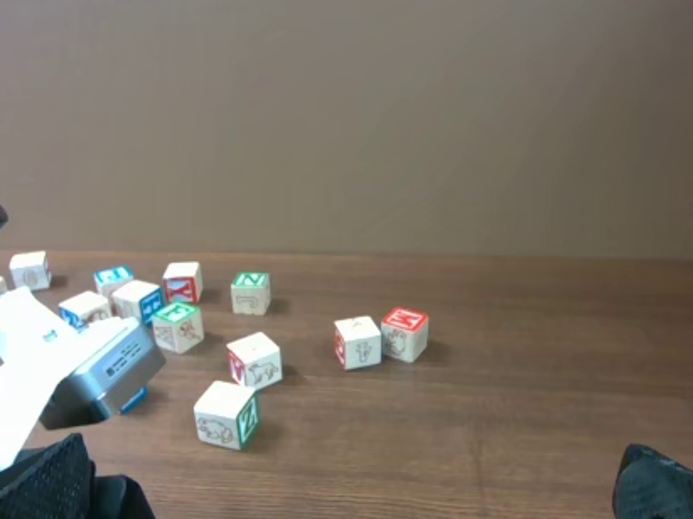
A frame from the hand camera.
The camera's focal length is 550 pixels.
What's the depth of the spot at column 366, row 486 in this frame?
12.8in

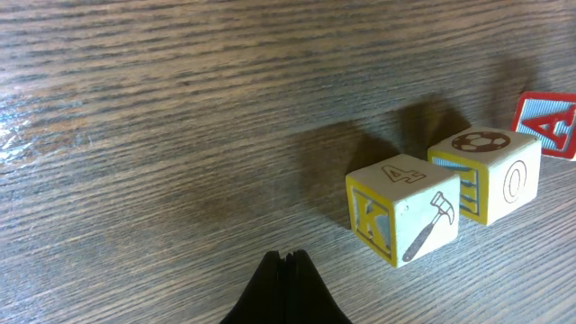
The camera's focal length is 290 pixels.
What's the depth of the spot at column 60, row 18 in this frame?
2.9in

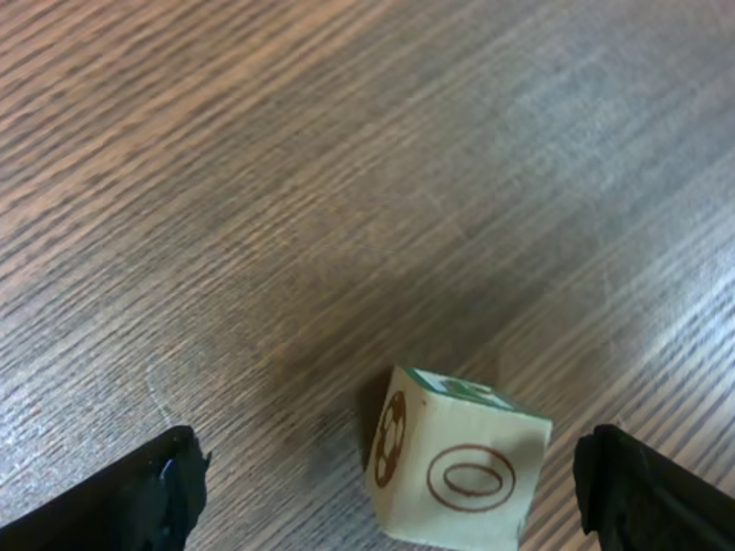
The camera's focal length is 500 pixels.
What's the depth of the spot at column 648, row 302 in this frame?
5.4in

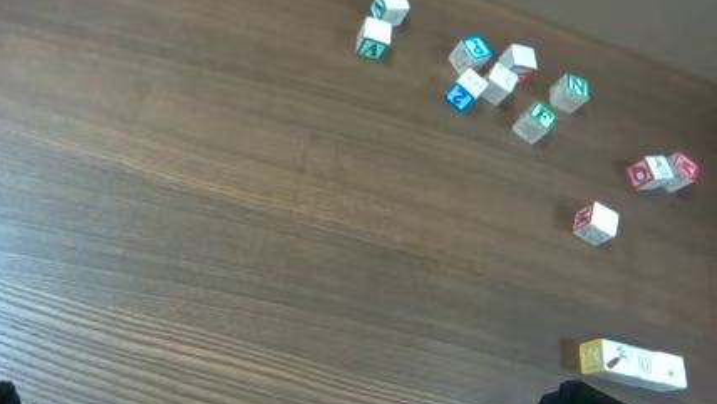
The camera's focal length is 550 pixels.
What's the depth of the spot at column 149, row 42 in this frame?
20.8in

